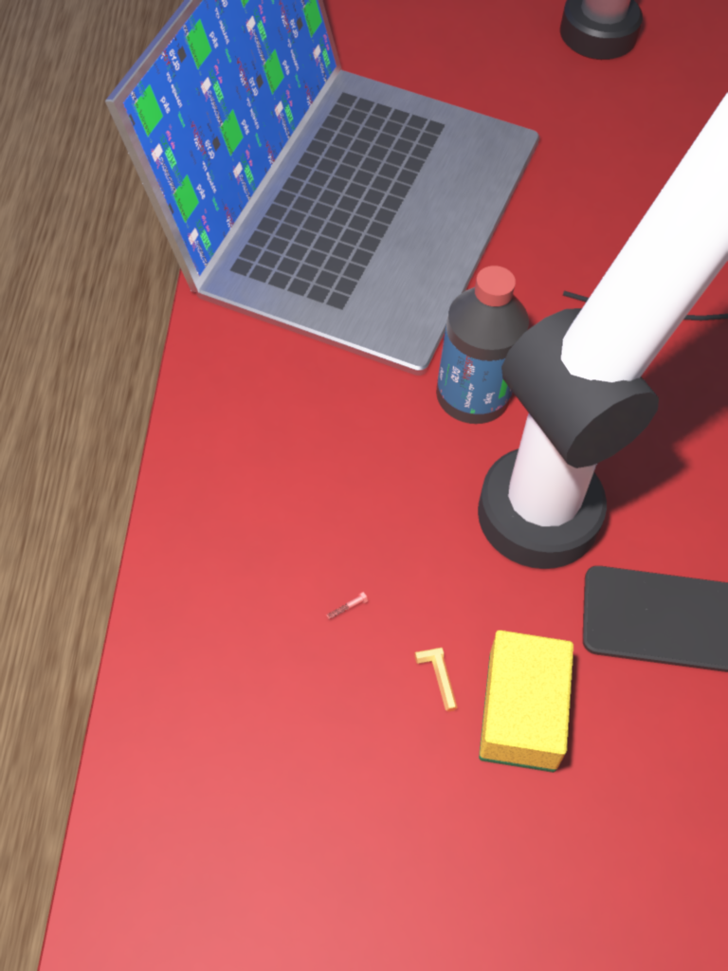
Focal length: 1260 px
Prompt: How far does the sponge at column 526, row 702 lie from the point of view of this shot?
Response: 35.4in

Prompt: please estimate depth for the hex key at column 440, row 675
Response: 37.2in

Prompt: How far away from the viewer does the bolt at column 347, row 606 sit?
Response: 38.3in

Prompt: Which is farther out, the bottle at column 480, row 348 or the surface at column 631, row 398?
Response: The bottle at column 480, row 348

